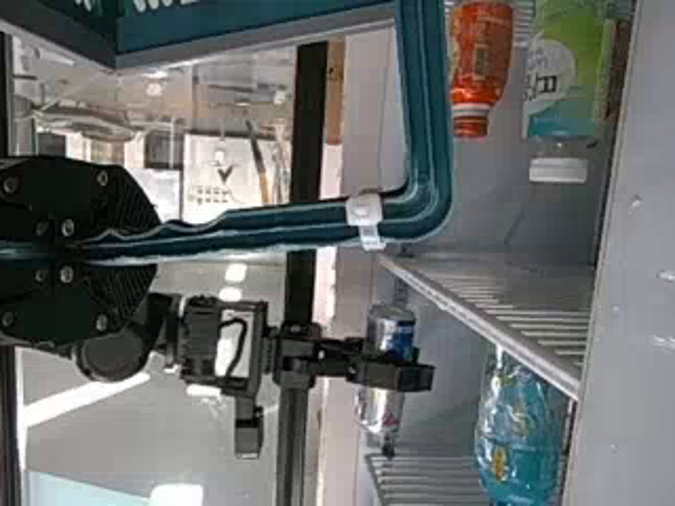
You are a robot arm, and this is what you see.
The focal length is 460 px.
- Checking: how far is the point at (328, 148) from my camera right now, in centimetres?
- Around 62.9 centimetres.
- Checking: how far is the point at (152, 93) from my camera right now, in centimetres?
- Around 67.1 centimetres.
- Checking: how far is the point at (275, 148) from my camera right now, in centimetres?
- Around 66.5 centimetres.
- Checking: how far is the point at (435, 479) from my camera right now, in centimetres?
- Around 64.4 centimetres.
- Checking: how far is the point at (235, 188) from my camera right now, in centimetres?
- Around 68.1 centimetres.
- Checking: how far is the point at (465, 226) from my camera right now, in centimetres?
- Around 63.1 centimetres.
